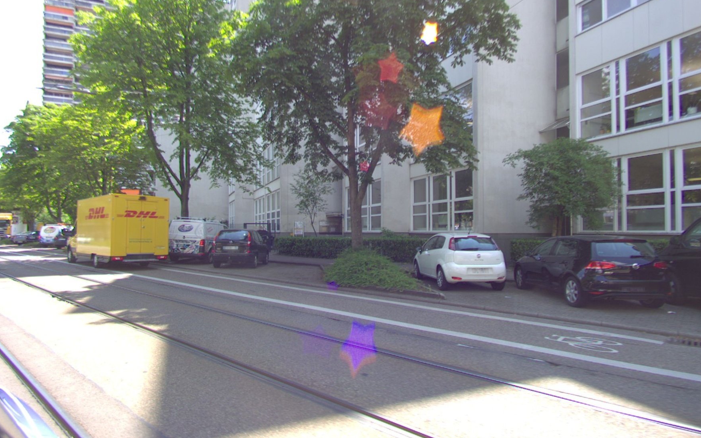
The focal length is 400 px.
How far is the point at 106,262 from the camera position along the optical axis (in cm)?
1450

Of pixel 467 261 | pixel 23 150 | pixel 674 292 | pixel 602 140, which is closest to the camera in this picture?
pixel 674 292

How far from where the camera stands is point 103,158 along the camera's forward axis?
27.7m

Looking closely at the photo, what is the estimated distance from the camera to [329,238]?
85.3 ft

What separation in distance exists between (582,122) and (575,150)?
3646 millimetres

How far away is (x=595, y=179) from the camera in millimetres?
13056

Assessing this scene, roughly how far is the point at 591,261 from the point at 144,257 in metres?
14.7

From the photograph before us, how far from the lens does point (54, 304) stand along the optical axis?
8024mm

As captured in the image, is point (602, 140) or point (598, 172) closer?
point (598, 172)

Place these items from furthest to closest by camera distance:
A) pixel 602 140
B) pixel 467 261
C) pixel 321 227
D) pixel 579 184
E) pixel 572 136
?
pixel 321 227, pixel 572 136, pixel 602 140, pixel 579 184, pixel 467 261

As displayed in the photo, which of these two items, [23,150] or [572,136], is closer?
[572,136]

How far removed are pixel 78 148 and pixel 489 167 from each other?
27737 millimetres

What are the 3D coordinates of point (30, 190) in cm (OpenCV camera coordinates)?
(-3348, -284, 4117)

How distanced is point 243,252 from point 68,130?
22918 millimetres

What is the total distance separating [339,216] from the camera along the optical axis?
2638 cm

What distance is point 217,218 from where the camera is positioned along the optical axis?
4235 cm

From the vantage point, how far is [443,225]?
1993cm

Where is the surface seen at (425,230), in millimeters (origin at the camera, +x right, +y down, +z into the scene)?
(3986, 616, 21413)

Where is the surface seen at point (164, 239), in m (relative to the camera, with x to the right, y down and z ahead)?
(-7.49, 0.79, 15.90)

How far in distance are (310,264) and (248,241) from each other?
3877 millimetres

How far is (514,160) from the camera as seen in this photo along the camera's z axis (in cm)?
1786

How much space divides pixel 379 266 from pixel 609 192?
8608 millimetres

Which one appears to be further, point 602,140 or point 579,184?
point 602,140
